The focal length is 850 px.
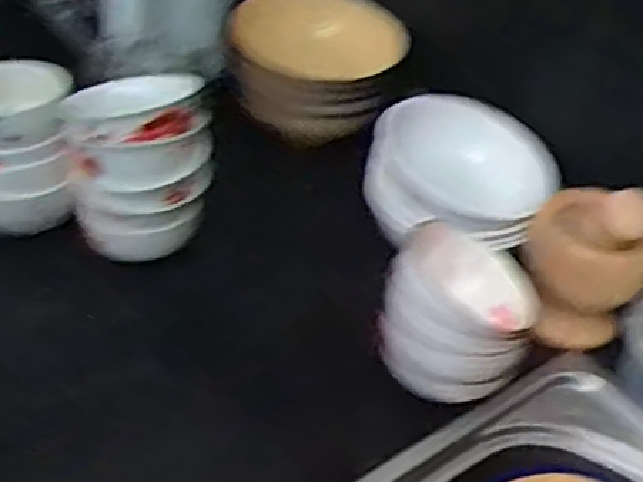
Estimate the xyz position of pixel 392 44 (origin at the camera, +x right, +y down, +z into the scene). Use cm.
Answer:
(8.1, -22.2, 96.2)

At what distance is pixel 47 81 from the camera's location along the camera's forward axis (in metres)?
0.74

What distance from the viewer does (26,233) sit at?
75.0cm

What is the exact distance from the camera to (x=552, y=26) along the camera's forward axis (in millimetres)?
801

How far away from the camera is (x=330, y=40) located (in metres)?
0.92

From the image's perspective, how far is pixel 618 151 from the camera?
0.89 meters

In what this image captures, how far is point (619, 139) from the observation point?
87.9cm

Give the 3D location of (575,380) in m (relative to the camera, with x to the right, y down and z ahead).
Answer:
(0.211, 0.116, 0.706)

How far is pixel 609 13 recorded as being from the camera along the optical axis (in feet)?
2.60

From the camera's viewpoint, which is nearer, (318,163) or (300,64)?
(318,163)

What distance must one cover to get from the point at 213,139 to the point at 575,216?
12.14 inches

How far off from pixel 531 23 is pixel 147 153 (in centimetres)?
38.1

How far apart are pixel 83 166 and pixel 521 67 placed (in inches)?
16.90

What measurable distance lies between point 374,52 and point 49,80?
37.4cm

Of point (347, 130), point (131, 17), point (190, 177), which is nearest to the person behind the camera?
point (190, 177)

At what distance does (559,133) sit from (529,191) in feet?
0.33

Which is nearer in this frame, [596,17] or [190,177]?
[190,177]

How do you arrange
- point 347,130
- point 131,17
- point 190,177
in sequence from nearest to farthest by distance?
point 190,177 < point 347,130 < point 131,17

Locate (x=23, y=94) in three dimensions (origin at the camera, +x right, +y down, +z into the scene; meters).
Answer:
(-0.259, -0.127, 0.741)

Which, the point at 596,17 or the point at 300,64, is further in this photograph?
the point at 300,64

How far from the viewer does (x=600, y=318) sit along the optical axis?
2.374 ft

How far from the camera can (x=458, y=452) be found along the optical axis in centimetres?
65.2
